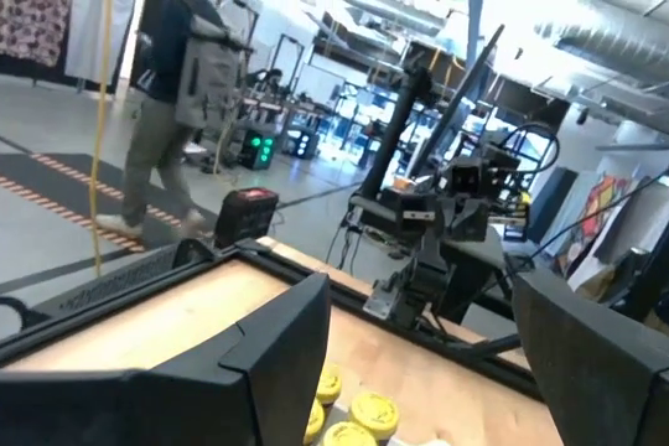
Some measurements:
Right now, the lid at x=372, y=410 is 31.3 centimetres from the gripper tips.
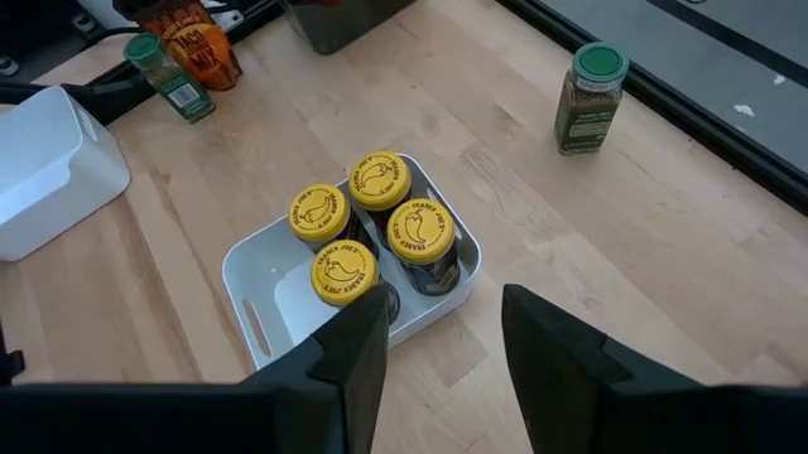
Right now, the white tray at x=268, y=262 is 32.3 centimetres from the gripper tips.
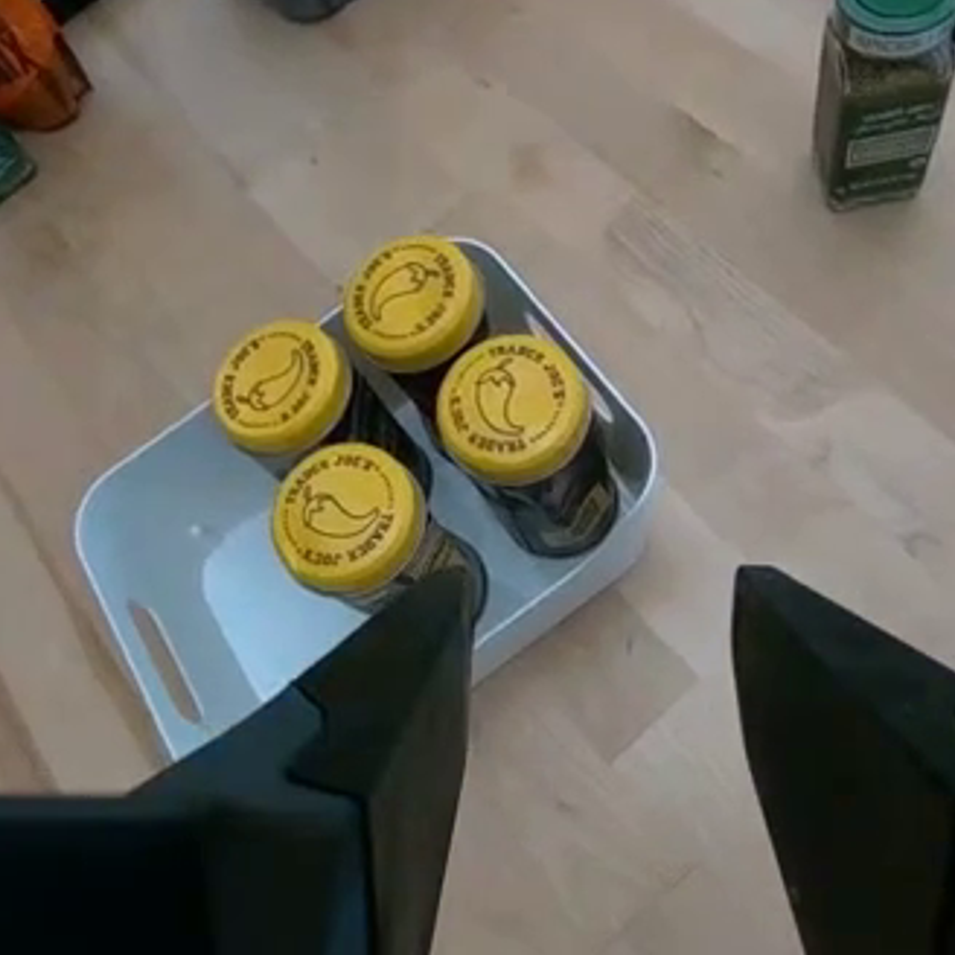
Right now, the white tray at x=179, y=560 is 34.1 centimetres from the gripper tips.
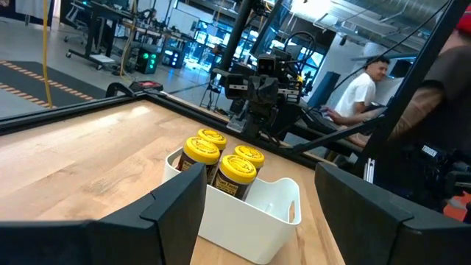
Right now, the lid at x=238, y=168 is 19.0 centimetres from the gripper tips.
